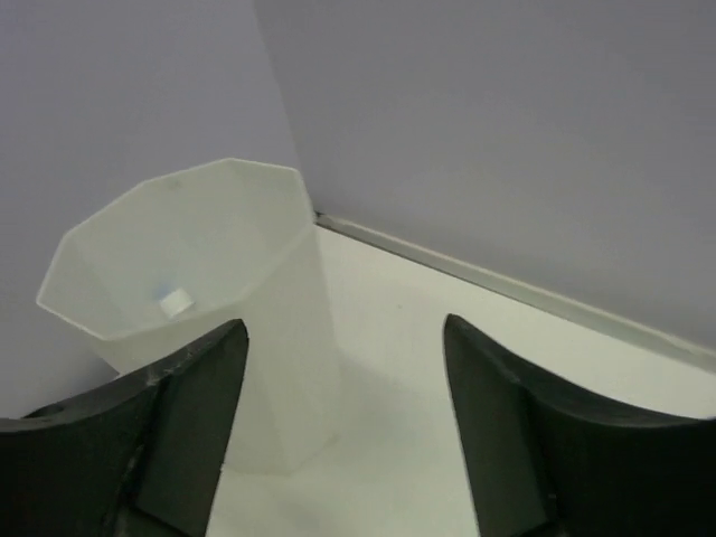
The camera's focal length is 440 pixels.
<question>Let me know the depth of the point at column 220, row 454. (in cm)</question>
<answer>Approximately 12.5 cm</answer>
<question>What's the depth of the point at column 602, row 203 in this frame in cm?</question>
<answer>Approximately 50.4 cm</answer>
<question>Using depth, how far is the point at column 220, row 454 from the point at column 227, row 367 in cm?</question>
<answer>Approximately 2.4 cm</answer>
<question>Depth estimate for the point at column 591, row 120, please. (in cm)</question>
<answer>Approximately 45.4 cm</answer>
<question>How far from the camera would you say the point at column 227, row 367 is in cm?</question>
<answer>Approximately 13.1 cm</answer>
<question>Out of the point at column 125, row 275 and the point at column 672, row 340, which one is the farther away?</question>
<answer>The point at column 672, row 340</answer>
